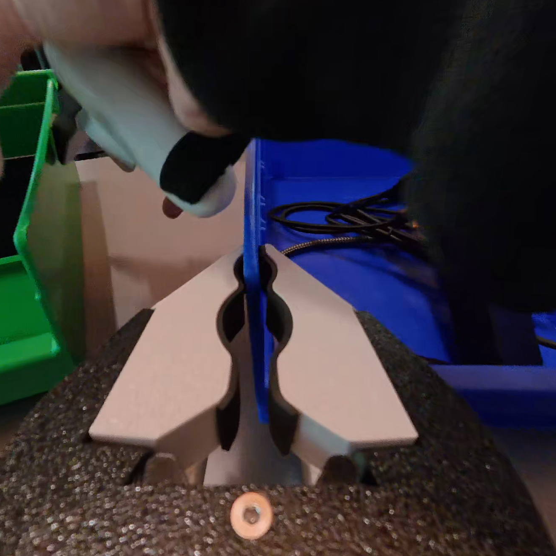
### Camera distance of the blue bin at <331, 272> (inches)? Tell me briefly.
Depth: 9.9 inches.

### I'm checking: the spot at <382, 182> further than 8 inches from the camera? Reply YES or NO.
YES

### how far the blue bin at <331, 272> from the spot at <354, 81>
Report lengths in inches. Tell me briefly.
They're about 7.3 inches apart.

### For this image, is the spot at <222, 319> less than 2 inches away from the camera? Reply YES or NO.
NO

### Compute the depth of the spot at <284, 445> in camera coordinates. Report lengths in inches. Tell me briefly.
3.0 inches.

